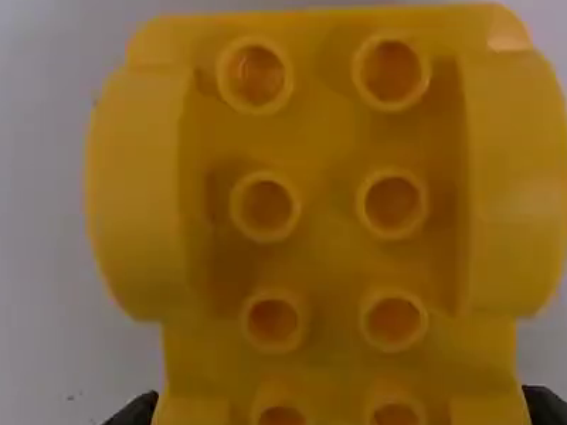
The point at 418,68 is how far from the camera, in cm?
6.4
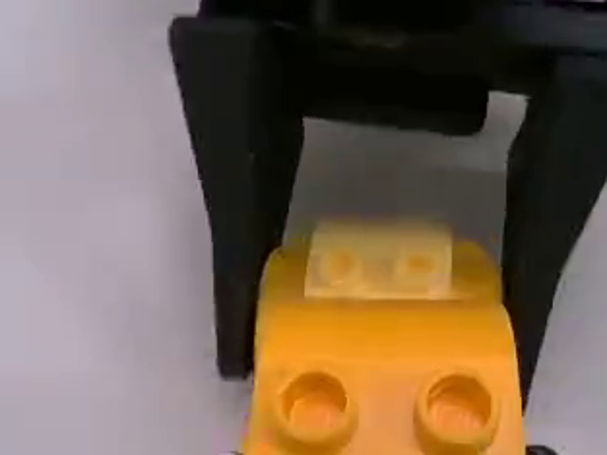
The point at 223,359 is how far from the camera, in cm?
17.5
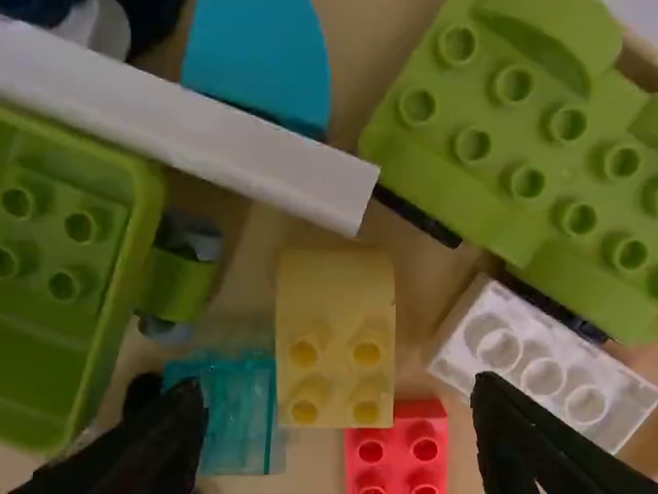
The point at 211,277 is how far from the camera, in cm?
11.1
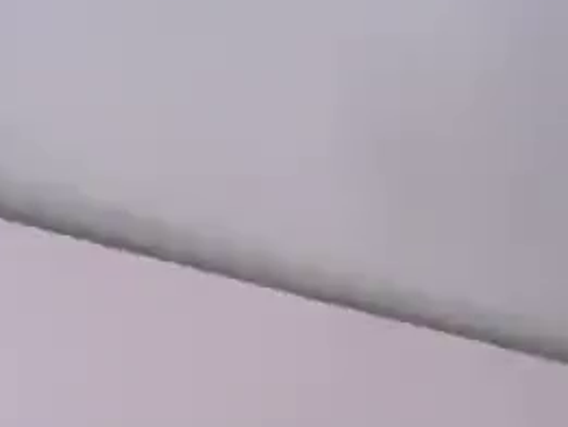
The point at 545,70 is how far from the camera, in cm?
37.1
